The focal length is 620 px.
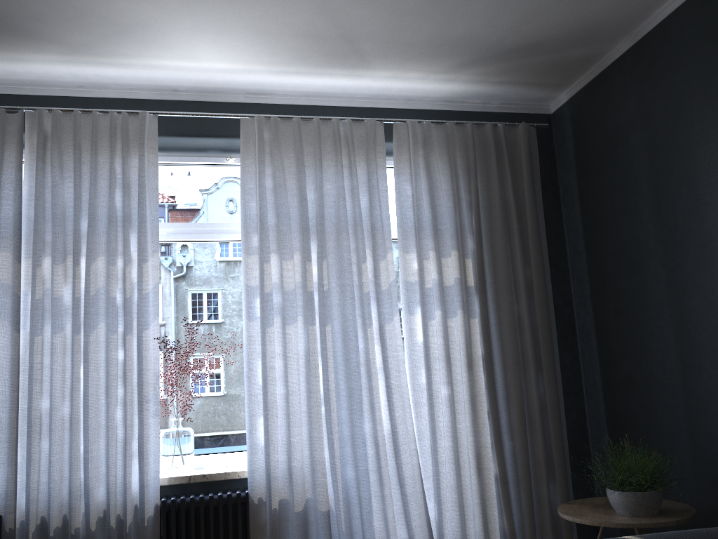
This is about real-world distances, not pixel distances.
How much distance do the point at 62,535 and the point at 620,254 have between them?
10.6ft

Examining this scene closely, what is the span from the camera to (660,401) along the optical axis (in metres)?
3.18

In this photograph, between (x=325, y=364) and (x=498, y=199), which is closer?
(x=325, y=364)

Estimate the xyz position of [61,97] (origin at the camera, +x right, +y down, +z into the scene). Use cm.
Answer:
(-167, -102, 349)

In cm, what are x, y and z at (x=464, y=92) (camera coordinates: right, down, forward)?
(66, -116, 388)

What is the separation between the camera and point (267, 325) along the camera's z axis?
3293mm

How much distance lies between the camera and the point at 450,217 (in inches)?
145

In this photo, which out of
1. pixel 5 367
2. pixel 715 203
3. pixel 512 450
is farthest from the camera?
pixel 512 450

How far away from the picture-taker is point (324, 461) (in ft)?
10.6

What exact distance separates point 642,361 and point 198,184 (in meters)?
2.73

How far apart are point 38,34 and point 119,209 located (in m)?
0.90

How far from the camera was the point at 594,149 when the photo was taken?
369cm

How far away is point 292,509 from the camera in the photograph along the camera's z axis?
10.4ft

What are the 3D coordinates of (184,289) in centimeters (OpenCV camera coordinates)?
(-103, 6, 366)

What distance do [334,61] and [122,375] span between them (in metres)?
2.00

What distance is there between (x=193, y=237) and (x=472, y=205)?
5.49ft

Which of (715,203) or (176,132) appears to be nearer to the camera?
(715,203)

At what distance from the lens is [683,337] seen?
9.89 feet

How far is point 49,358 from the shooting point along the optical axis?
3.09 metres

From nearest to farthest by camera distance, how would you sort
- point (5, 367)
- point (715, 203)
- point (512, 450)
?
point (715, 203) → point (5, 367) → point (512, 450)

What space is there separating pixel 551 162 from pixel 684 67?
118 centimetres

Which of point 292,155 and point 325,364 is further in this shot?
point 292,155

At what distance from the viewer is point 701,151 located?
2871mm
